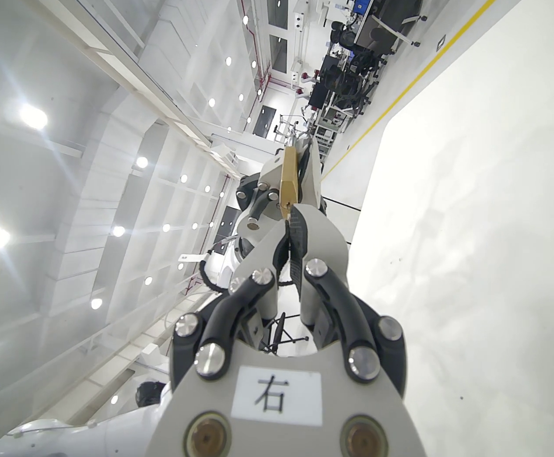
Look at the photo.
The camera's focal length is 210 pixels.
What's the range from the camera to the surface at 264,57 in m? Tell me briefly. Roughly 5.63 m.
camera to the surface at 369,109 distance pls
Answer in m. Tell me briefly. The camera is 3.35 m from the surface at 369,109.
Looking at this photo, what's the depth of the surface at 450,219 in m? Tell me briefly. Somewhere near 0.24 m.
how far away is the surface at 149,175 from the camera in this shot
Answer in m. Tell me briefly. Close to 4.05 m.
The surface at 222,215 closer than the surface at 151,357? no
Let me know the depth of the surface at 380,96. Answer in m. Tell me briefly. Its depth is about 2.97 m.
